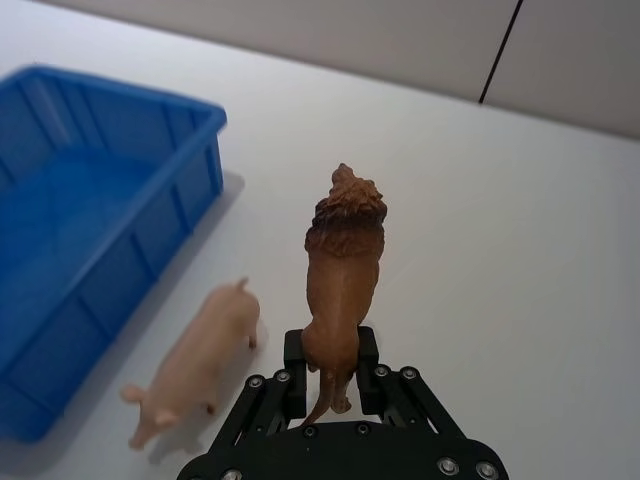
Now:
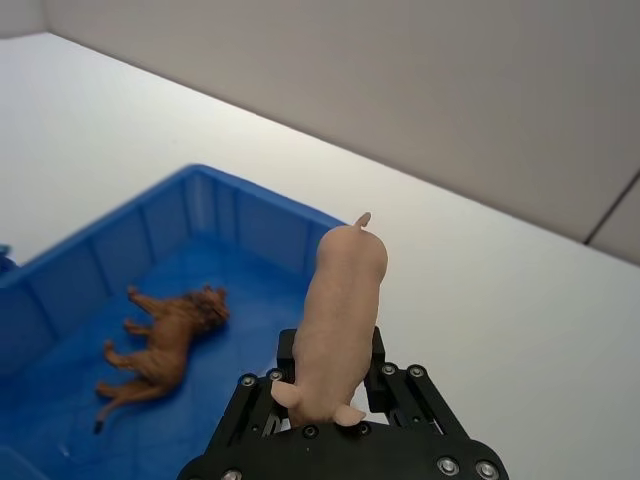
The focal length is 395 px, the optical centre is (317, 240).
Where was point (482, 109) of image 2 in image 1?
out of view
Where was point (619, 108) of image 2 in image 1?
out of view
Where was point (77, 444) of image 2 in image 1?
out of view
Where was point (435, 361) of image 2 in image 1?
hidden
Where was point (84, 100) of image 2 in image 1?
out of view
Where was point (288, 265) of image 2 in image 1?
[162, 160]
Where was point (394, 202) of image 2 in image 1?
[281, 89]
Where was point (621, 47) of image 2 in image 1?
out of view
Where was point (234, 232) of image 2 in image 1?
[100, 137]
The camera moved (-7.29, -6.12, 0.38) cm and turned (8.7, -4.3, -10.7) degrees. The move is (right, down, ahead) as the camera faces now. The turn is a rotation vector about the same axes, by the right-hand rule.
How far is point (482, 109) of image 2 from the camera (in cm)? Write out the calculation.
Same point in image 1: out of view, so can't triangulate
Depth ≈ 44.3 cm
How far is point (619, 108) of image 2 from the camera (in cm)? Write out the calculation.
Same point in image 1: out of view, so can't triangulate
Depth ≈ 37.7 cm
